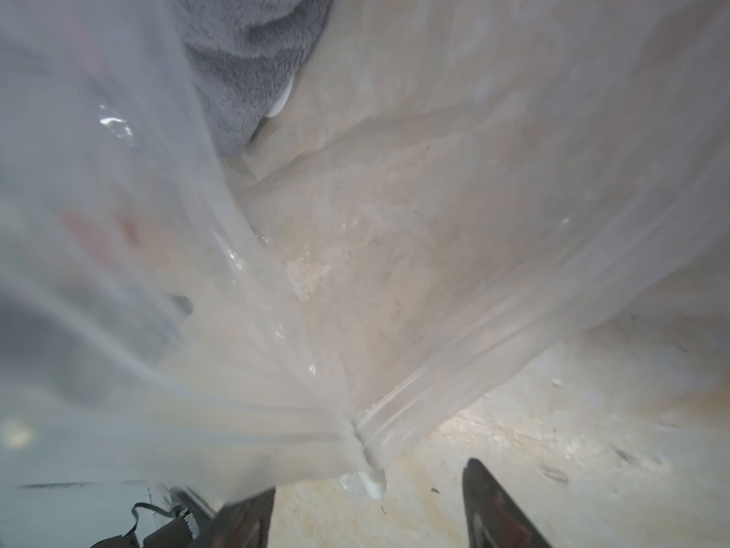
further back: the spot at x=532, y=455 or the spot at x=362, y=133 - the spot at x=362, y=133
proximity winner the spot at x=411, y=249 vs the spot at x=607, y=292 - the spot at x=607, y=292
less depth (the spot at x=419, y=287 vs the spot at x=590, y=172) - the spot at x=590, y=172
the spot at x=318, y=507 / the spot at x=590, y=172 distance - 29.3 cm
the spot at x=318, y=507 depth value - 25.8 cm
